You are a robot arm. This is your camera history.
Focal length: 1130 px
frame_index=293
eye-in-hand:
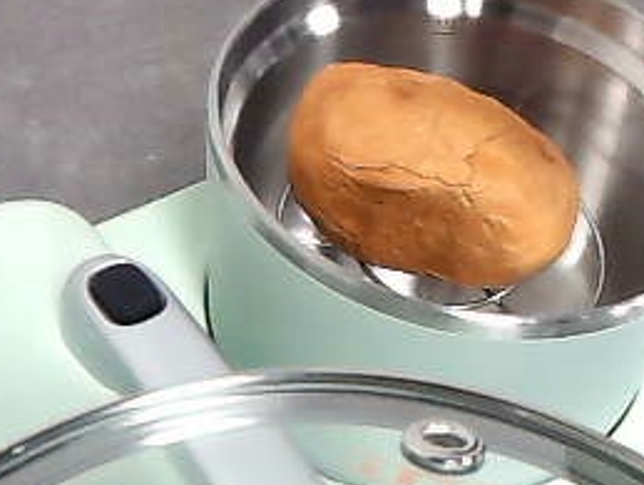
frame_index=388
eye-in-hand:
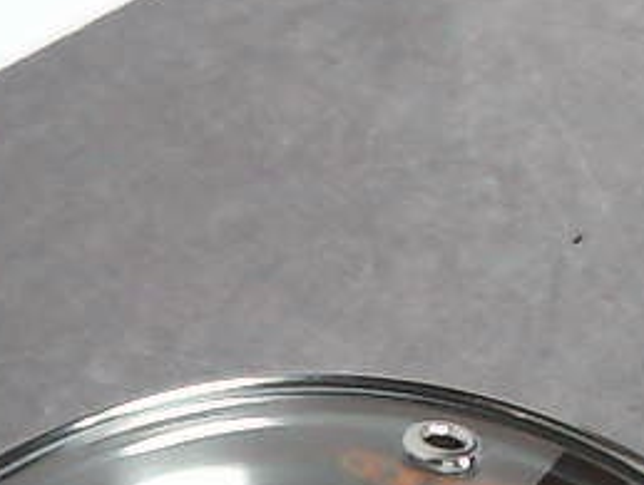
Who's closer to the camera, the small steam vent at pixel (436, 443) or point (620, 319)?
The small steam vent at pixel (436, 443)
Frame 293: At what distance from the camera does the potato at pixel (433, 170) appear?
33.4 centimeters
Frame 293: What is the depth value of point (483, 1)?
38.9 centimeters
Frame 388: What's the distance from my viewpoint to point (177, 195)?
47.8 centimeters
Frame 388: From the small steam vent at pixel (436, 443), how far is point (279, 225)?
28.1 centimeters
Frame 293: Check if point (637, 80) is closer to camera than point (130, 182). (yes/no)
Yes
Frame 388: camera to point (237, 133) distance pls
51.1 centimeters
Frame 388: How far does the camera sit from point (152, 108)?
53.0 centimeters
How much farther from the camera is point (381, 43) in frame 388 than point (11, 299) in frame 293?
22.1 centimeters
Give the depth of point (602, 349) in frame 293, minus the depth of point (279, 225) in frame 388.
-16.6 centimeters
